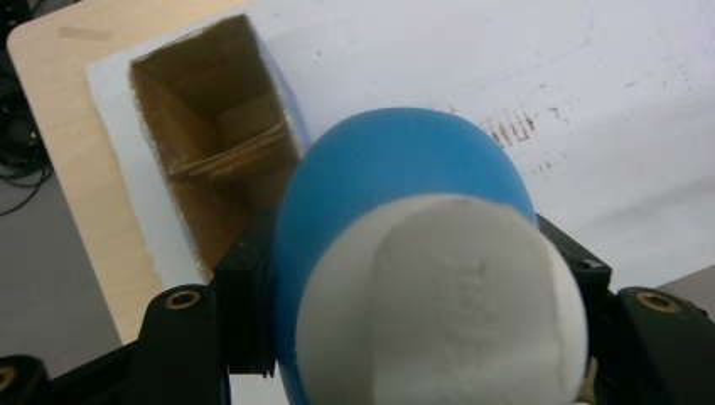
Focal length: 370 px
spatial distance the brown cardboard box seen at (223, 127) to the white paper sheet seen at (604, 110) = 18.0 in
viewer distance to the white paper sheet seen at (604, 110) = 17.2 in
